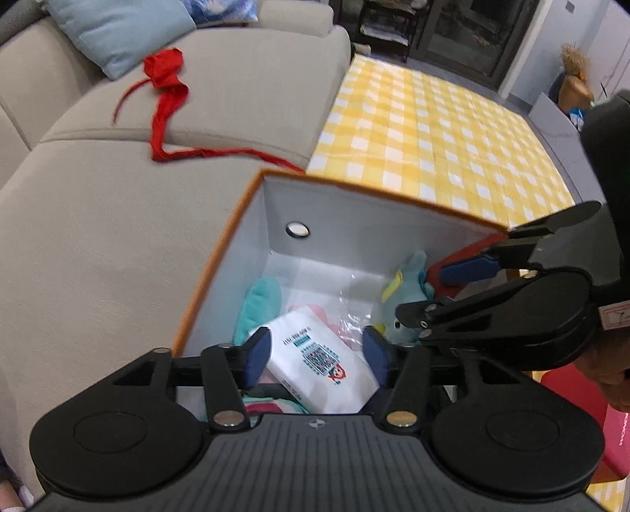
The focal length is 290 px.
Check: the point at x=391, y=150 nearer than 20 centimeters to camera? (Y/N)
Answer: N
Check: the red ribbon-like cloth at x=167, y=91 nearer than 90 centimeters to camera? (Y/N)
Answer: Y
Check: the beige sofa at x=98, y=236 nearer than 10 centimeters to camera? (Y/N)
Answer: N
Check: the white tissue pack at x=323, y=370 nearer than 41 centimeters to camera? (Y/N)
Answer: Y
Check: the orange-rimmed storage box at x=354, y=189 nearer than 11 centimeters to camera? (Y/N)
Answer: N
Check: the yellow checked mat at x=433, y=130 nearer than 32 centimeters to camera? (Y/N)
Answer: N
